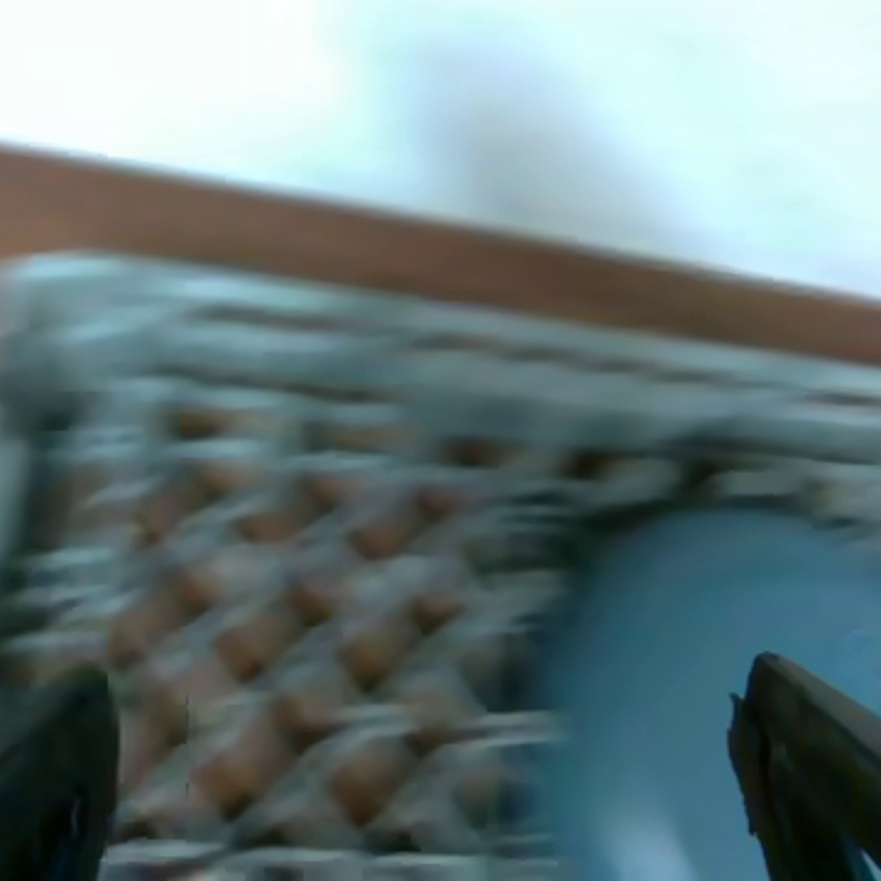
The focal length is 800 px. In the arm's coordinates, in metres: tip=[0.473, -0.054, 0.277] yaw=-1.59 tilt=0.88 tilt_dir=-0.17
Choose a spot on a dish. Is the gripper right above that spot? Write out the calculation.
Dish: at (713, 661)
Spot straight below the gripper: (296, 784)
Error right in the picture ≈ 0.150 m
Error up in the picture ≈ 0.043 m
Picture right, in the arm's axes = (cos(yaw), sin(yaw)) = (cos(-1.59), sin(-1.59)) = (-0.019, -1.000)
Picture up, in the arm's axes = (-sin(yaw), cos(yaw)) = (1.000, -0.019)
Move = error right × picture right + error up × picture up = 0.150 × (-0.019, -1.000) + 0.043 × (1.000, -0.019) = (0.040, -0.151) m
Goal = tip + move = (0.473, -0.054) + (0.040, -0.151) = (0.513, -0.205) m
Length of the move = √(0.040² + (-0.151)²) = 0.156 m
Lined up (within 0.02 m)? 0.156 ≥ 0.02, so no
